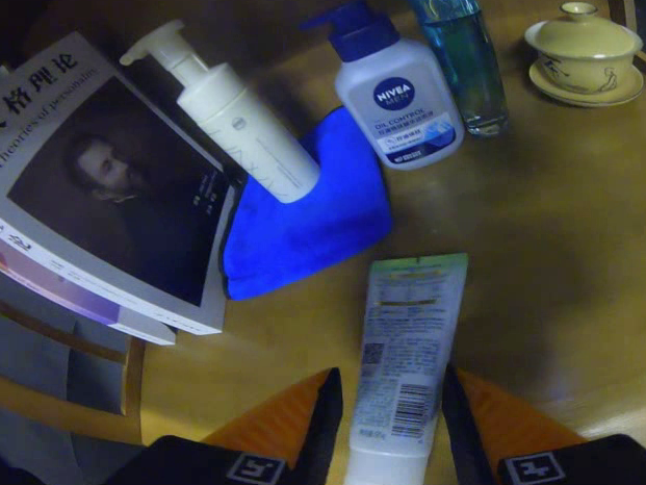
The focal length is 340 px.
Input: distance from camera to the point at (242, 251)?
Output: 25.0 cm
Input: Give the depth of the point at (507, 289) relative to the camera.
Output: 15.9 cm
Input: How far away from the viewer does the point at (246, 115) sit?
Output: 20.4 cm
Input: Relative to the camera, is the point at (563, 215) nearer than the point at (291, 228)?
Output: Yes
